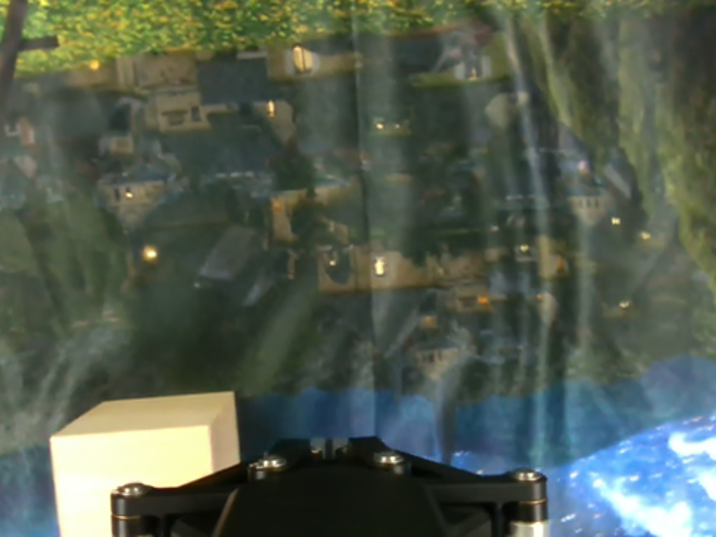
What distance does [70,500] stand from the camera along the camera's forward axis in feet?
0.823

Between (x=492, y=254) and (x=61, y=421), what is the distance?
21.3 cm

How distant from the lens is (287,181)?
1.005ft

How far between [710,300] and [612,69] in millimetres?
114

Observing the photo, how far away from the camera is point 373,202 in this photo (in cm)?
30.8

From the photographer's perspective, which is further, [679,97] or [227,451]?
[679,97]

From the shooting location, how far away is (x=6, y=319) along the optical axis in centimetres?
30.5

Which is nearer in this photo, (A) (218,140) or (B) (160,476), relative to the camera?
(B) (160,476)

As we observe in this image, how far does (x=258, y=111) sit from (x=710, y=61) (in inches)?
8.05

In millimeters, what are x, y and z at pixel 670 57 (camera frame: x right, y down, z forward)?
(140, -95, 310)

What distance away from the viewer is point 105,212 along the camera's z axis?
0.304m

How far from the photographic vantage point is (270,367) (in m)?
0.309

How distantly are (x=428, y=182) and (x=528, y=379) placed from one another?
10.1 cm

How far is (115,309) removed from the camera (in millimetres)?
306

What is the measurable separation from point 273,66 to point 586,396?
20.7cm

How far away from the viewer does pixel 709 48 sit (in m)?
0.311

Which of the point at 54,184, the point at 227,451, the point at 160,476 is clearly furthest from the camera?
the point at 54,184

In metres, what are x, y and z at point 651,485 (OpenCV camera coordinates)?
(0.135, 0.100, 0.316)

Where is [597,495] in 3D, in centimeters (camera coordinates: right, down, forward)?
(11.1, 10.5, 31.5)

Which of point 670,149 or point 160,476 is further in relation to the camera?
point 670,149

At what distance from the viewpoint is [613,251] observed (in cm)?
31.2

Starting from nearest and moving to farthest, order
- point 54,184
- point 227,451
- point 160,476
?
point 160,476, point 227,451, point 54,184

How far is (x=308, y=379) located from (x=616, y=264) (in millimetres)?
150
